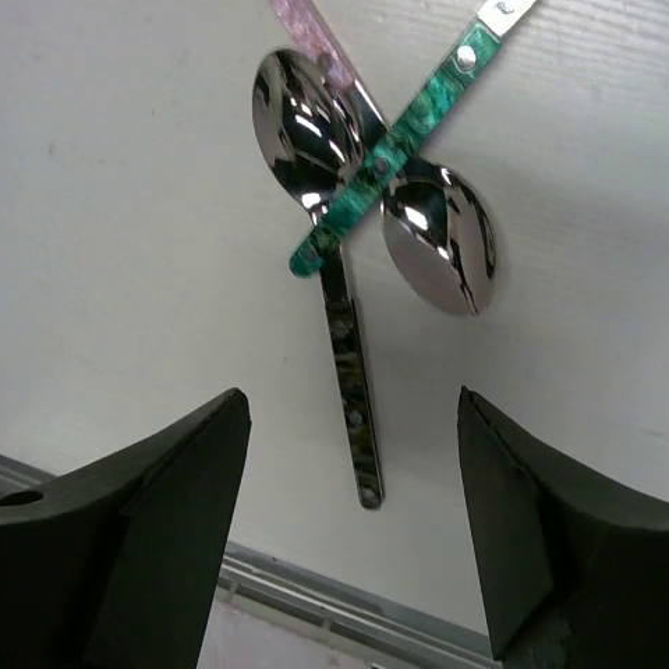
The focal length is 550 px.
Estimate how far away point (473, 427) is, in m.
0.130
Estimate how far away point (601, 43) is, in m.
0.185
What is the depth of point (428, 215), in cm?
20.3
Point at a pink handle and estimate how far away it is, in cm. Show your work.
Pixel: (301, 31)
Opposite edges: (301, 49), (329, 31)
Span in the image = √((329 − 301)² + (49 − 31)²) = 33 px
Real span ≈ 1.2 cm
Depth = focal length × real span ÷ span in the image = 550 × 1.2 ÷ 33 = 20.0 cm
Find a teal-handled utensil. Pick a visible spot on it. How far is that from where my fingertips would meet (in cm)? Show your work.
Where the fingertips would meet: pixel (352, 403), depth ≈ 14.9 cm
Teal-handled utensil: pixel (478, 45), depth ≈ 18.2 cm
Forward = object depth − fingertip depth = 18.2 − 14.9 = 3.3 cm
Right of the fingertips ≈ 4.1 cm
Down from the fingertips ≈ -11.7 cm
Distance = √(forward² + right² + down²) = √(3.3² + 4.1² + (-11.7)²) = 12.8 cm
